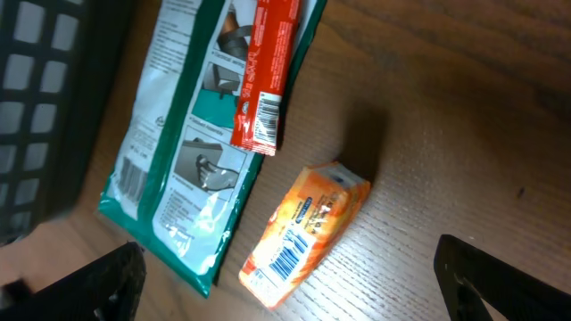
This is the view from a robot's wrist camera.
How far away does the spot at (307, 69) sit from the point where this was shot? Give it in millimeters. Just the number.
185

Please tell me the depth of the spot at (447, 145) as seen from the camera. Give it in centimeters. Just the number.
15

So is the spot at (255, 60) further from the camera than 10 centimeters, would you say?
Yes.

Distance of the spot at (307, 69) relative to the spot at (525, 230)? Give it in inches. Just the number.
6

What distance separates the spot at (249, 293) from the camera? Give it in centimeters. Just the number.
21

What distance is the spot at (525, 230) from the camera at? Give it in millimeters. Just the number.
138

